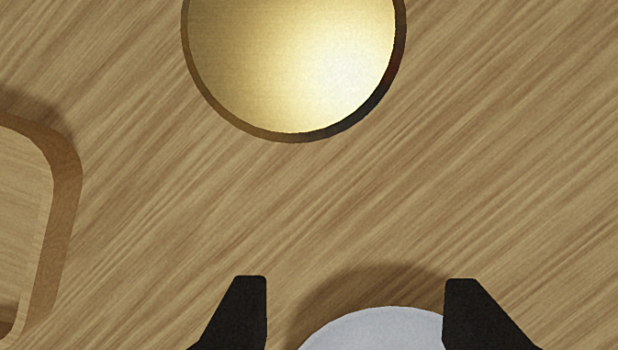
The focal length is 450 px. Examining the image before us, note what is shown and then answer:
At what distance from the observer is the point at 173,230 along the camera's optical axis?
0.907 feet

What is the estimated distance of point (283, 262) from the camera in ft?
0.896

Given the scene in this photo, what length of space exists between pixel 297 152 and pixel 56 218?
5.66 inches

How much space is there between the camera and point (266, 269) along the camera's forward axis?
0.275 metres

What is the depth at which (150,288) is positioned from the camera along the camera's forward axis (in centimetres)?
28.6

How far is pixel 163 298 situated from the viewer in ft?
0.939

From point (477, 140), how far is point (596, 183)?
70 millimetres

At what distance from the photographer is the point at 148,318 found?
29.0 cm

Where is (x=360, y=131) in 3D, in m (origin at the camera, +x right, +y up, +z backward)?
(0.029, 0.025, -0.253)

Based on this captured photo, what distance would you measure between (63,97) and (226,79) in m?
0.171

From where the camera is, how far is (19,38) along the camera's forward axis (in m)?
0.263

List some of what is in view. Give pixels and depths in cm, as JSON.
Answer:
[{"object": "can", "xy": [293, 33], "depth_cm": 14.0}]

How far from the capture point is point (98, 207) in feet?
0.915

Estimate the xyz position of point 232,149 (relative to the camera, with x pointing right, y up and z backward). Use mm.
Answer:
(-45, 15, -263)
